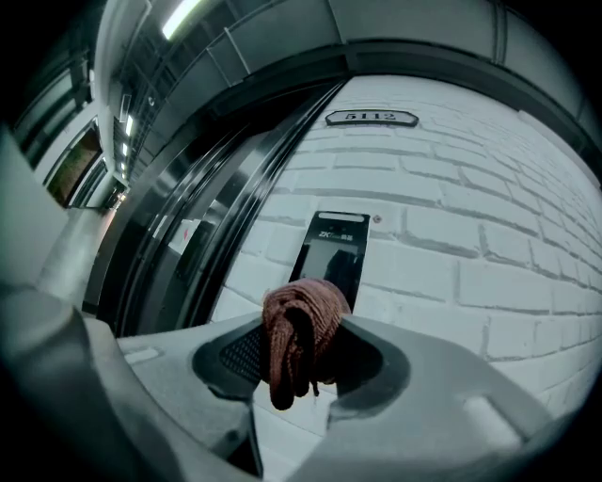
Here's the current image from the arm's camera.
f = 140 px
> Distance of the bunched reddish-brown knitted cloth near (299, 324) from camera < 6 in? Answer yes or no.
yes
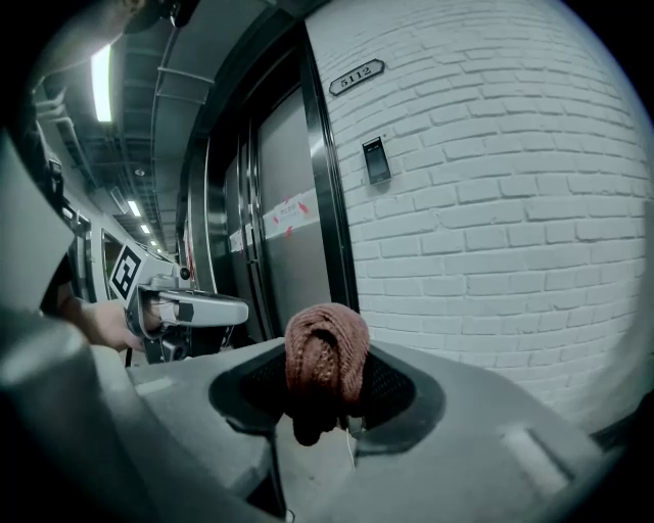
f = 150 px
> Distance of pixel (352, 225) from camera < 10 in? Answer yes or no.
no
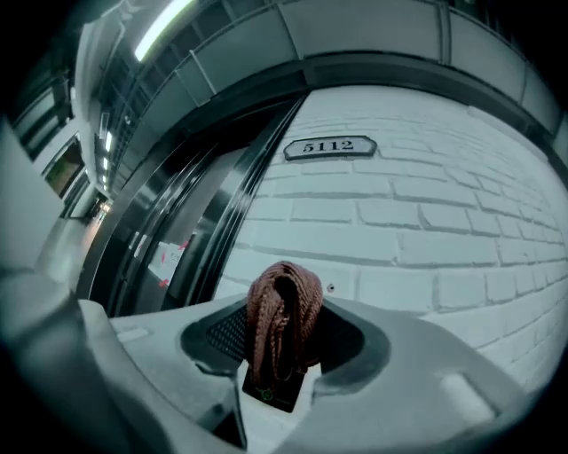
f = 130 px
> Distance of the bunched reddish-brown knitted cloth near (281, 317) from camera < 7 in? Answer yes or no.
yes
